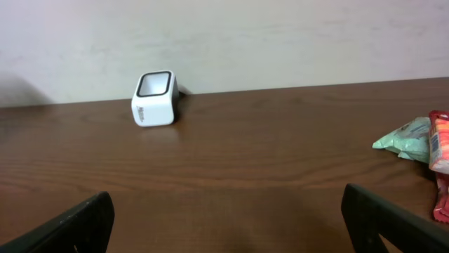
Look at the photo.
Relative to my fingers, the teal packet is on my right.
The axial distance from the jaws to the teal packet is 22.2 cm.
